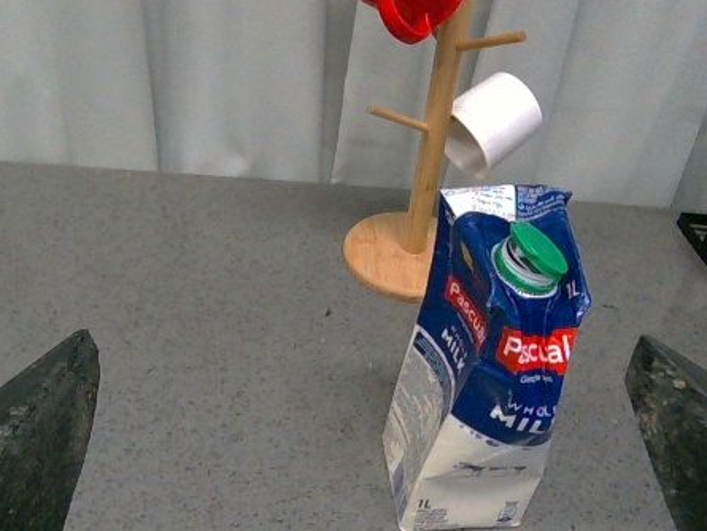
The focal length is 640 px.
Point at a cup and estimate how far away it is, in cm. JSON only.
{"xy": [496, 116], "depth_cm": 51.2}
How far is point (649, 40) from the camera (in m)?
0.613
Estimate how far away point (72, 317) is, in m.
0.509
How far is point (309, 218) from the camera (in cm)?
65.2
